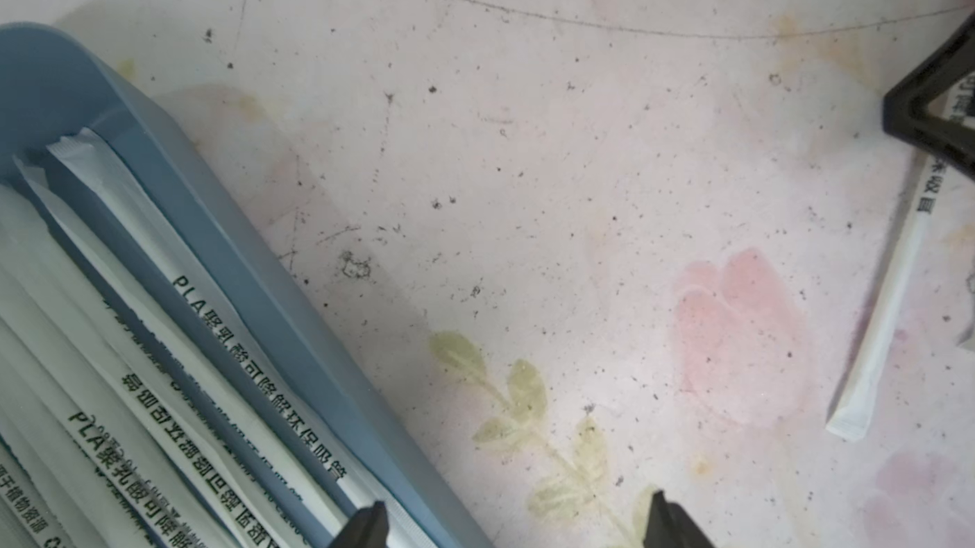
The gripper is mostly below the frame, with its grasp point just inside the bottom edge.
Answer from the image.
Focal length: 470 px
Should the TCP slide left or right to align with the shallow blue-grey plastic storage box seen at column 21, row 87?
left
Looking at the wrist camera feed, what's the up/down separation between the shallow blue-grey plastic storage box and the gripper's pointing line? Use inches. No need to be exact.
up: 3
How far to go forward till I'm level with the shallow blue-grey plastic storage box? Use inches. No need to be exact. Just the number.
4
